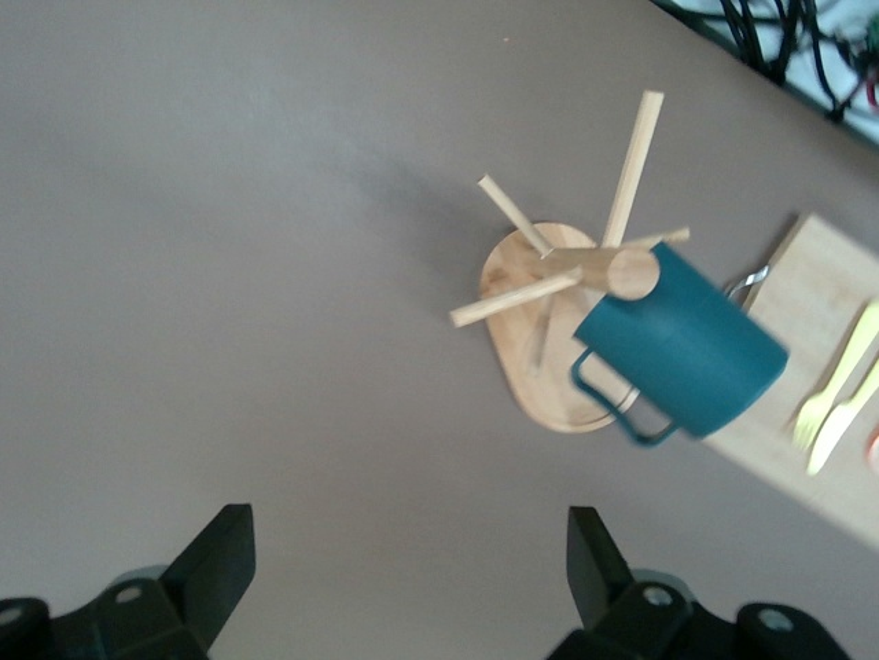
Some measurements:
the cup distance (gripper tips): 20 cm
